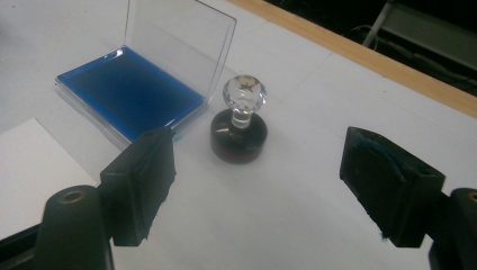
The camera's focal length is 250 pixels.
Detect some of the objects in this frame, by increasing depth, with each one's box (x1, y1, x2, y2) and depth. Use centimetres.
white paper sheet: [0, 119, 97, 240], 20.4 cm
blue ink pad: [57, 46, 205, 142], 25.0 cm

